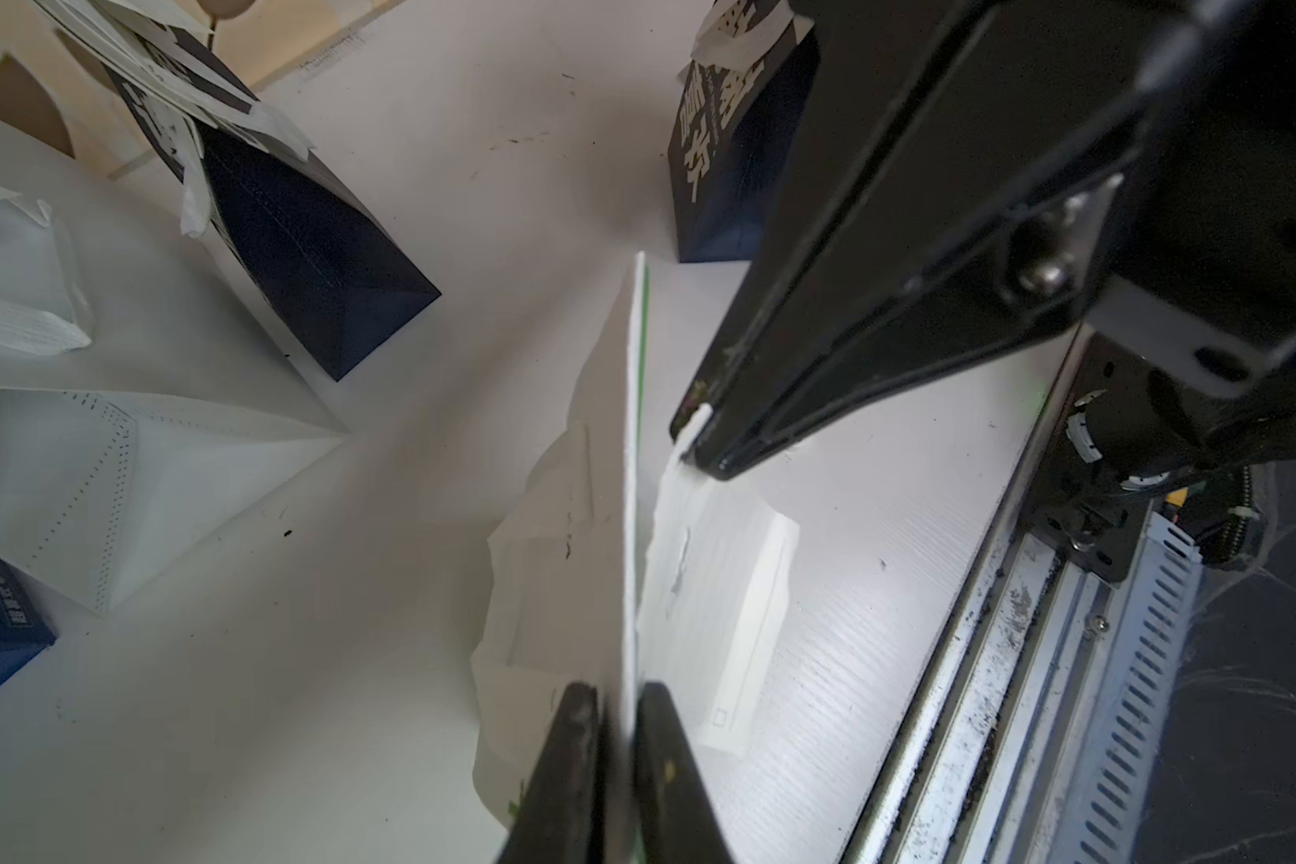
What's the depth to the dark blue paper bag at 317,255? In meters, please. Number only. 0.311
